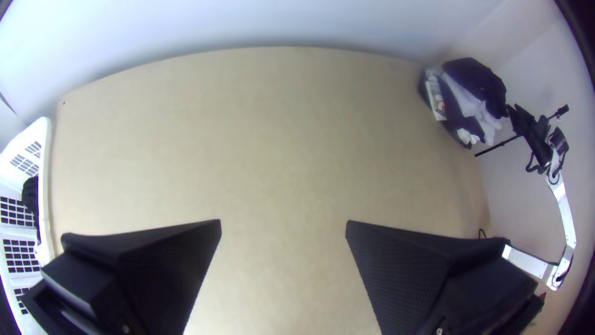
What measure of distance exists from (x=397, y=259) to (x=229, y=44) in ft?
1.906

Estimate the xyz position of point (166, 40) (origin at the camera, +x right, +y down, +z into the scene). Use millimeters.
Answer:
(-281, -319, 389)

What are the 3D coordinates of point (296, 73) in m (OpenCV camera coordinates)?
(0.030, -0.207, 0.417)

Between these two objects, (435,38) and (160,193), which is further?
(435,38)

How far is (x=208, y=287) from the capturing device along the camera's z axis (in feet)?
0.862

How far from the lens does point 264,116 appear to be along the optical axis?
365 mm

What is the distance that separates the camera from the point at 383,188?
38.9 centimetres

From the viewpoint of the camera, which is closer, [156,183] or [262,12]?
[156,183]

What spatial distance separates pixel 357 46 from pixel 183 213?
71.4 centimetres

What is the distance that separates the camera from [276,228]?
315 mm

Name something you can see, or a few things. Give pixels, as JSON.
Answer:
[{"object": "white basket", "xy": [44, 185]}, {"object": "t-shirt", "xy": [478, 79]}]

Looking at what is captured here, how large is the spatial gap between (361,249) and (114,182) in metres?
0.351

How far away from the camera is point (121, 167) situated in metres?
0.274

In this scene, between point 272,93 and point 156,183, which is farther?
point 272,93

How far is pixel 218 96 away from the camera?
0.354 m

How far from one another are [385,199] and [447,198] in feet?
0.803

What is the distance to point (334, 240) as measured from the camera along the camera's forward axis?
333 millimetres

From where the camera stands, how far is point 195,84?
1.148 ft
